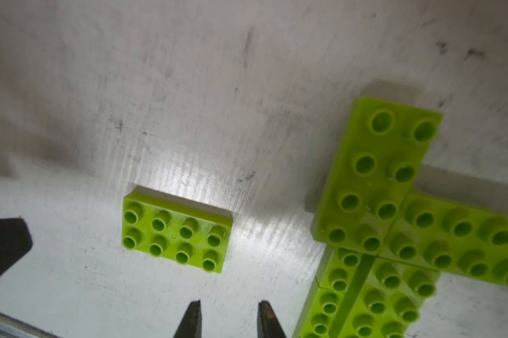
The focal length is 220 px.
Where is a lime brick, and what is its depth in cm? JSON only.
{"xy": [446, 235], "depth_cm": 10.7}
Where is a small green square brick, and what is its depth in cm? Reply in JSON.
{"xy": [169, 230], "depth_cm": 13.1}
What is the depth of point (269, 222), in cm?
13.3
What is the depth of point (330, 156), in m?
0.119
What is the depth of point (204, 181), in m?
0.129
